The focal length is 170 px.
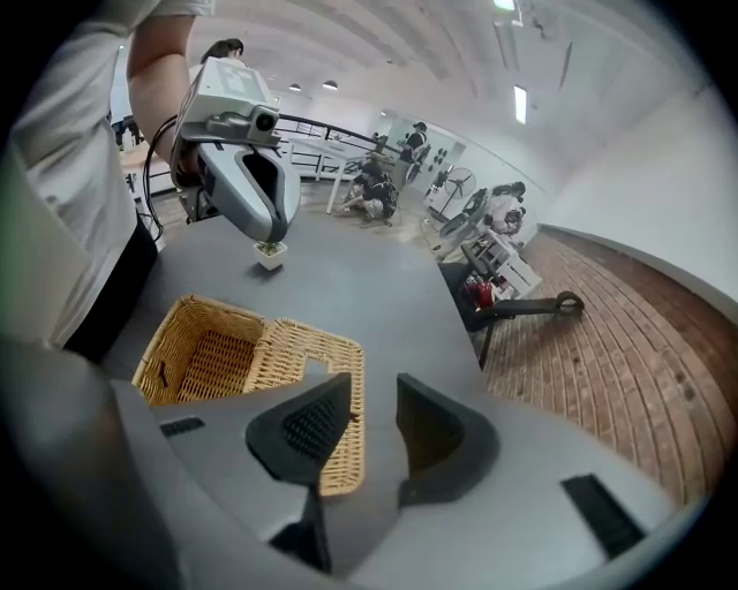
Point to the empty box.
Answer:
(197, 358)

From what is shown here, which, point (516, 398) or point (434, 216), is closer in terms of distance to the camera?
point (516, 398)

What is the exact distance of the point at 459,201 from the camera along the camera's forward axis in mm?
4064

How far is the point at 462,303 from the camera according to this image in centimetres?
132.6

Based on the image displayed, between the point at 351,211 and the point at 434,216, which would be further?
the point at 434,216

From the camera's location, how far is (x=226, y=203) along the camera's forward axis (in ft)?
0.308

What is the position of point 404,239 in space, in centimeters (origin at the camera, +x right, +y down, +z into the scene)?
(43.4, -83.2, 266.7)

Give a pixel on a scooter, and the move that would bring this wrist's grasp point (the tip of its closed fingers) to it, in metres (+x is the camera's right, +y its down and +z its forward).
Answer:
(519, 310), offset (0.855, 0.059, 0.757)

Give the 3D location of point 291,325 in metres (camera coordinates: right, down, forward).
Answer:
(-0.106, 0.042, 0.200)

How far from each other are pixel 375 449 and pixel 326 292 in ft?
1.001

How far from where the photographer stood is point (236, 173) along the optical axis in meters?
0.094

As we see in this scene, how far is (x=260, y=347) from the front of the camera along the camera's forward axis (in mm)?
164

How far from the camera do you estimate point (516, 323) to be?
144.2 centimetres

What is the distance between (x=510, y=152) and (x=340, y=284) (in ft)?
17.745

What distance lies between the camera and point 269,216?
0.105m

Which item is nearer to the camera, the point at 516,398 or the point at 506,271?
the point at 516,398

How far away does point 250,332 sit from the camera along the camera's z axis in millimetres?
207

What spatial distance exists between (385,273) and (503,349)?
4.847ft

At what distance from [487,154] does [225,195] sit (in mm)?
5509
